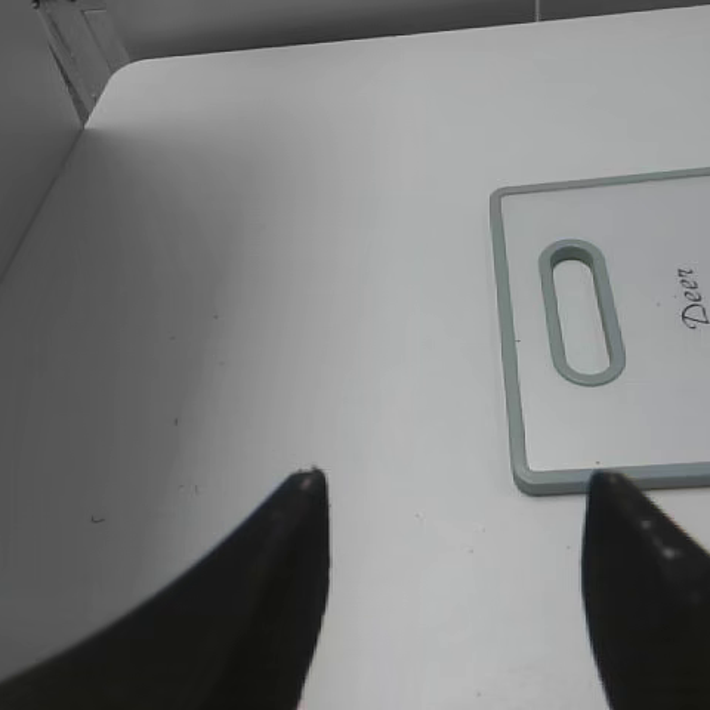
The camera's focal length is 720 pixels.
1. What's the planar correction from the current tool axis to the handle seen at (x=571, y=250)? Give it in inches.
right 3.0 inches and down 1.5 inches
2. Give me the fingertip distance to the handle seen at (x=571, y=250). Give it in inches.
approx. 13.8 inches
